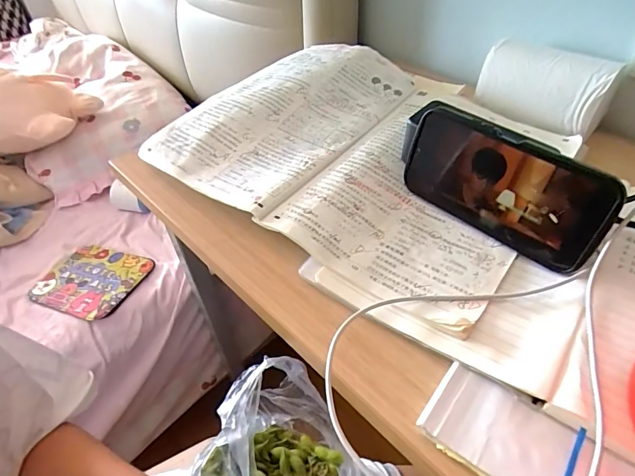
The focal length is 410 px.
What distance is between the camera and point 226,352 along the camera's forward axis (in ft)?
2.676

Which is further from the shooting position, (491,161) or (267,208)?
(267,208)

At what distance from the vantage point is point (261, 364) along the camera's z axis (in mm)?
418

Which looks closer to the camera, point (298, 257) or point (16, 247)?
point (298, 257)

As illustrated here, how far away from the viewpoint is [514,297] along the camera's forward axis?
1.004 ft

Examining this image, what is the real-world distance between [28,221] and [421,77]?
0.763m

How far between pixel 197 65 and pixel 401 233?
0.776 m

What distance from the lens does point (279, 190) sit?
39.0cm

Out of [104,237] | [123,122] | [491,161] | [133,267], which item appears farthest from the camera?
[123,122]

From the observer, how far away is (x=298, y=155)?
1.415 feet

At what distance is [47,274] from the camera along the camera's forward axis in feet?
2.340

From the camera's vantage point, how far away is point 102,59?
102.7cm

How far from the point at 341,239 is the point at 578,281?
184 mm

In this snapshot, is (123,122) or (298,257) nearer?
(298,257)

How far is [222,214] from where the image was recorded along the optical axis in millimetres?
392

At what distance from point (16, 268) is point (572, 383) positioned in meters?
0.835

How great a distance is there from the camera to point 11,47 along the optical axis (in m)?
1.360

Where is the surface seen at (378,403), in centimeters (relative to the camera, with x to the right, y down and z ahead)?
(4.0, 11.0, 27.5)

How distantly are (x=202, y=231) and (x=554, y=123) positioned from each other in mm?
390

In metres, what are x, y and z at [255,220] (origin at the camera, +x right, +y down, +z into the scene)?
(-0.055, -0.016, 0.371)

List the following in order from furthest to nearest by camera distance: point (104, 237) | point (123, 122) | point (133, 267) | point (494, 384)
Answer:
point (123, 122) → point (104, 237) → point (133, 267) → point (494, 384)

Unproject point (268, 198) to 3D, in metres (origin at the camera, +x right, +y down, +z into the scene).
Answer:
(-0.045, -0.036, 0.380)

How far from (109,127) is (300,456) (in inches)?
29.87
